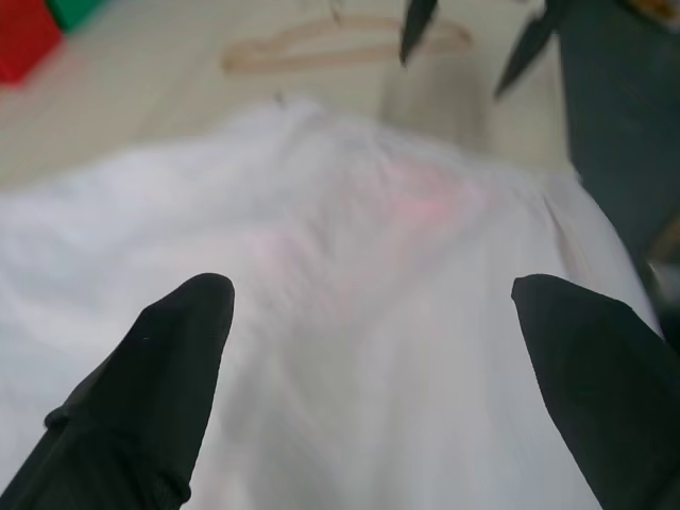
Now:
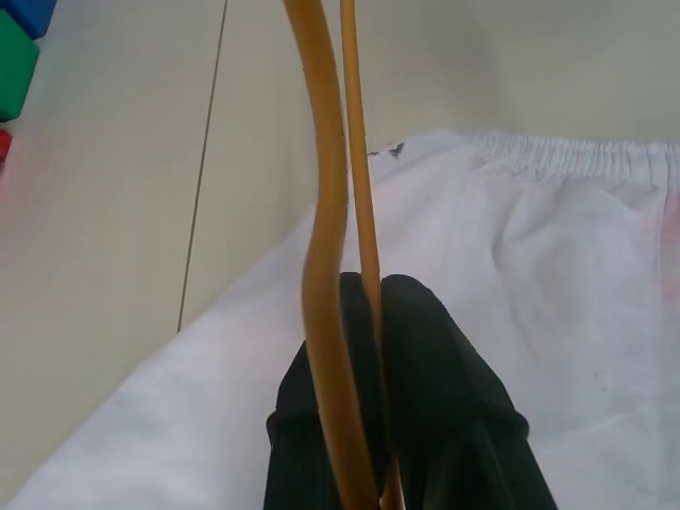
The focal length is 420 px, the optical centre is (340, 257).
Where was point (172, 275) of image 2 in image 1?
[125, 131]
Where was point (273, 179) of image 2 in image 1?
[216, 99]
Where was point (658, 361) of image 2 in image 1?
[372, 232]
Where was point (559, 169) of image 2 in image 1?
[380, 134]
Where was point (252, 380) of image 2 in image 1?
[140, 182]
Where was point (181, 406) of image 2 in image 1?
[92, 186]
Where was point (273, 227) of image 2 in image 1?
[201, 123]
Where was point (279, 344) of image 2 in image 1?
[166, 168]
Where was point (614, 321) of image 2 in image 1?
[361, 208]
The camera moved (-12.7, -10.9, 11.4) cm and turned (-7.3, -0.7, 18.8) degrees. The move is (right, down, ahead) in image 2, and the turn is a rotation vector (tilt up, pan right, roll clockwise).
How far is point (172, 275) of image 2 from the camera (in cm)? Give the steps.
In image 1: (125, 131)
Lens distortion: small
Corrected for the turn = (125, 131) rotated by (7.3, 0.7, -18.8) degrees = (85, 151)
Disparity in y = 151 - 275 = -124 px
Pixels from centre = 151 - 257 = -106 px
Depth = (focal length * move down - pixels from centre * move ahead) / disparity = (420 * (-10.9) - (-106) * 11.4) / (-124) = (-4578 - (-1208.4)) / (-124) = -3369.6 / (-124) = 27.2 cm
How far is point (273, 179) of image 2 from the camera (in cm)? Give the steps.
In image 1: (216, 99)
Lens distortion: small
Corrected for the turn = (216, 99) rotated by (7.3, 0.7, -18.8) degrees = (160, 88)
Disparity in x = 160 - 273 = -113 px
Pixels from centre = 160 - 340 = -180 px
Depth = (focal length * move right - pixels from centre * move ahead) / disparity = (420 * (-12.7) - (-180) * 11.4) / (-113) = (-5334 - (-2052)) / (-113) = -3282 / (-113) = 29.0 cm
